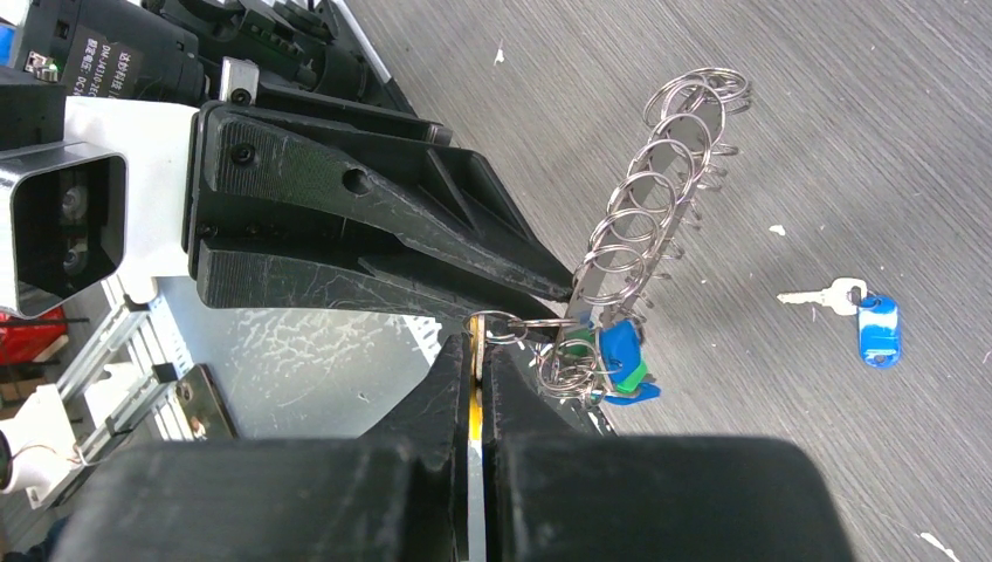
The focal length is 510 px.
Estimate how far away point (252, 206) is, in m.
0.163
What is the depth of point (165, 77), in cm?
20.2
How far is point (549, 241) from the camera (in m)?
0.447
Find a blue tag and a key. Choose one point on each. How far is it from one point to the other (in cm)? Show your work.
Blue tag: pixel (880, 333), depth ≈ 33.7 cm
Key: pixel (832, 297), depth ≈ 35.0 cm
Gap across the image ≈ 3.3 cm
Depth gap = 35.0 - 33.7 = 1.3 cm
Straight-line distance = sqrt(gap across the image^2 + depth gap^2) = sqrt(3.3^2 + 1.3^2) = 3.5 cm
